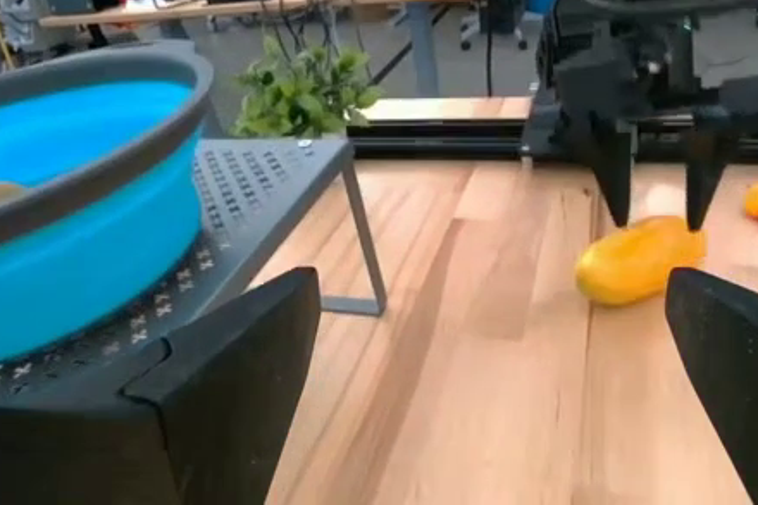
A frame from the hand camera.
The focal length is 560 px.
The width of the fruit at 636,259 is 0.055 metres.
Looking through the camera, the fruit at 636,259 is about 0.407 metres away.
